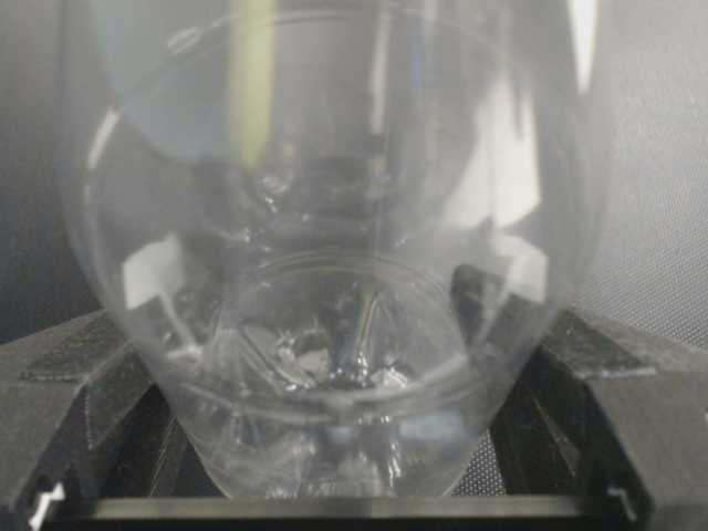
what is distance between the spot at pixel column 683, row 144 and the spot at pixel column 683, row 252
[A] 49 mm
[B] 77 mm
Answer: A
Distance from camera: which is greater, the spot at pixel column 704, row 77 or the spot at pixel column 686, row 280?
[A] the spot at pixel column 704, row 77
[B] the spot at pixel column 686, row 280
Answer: A
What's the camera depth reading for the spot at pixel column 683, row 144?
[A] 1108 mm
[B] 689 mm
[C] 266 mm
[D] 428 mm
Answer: C
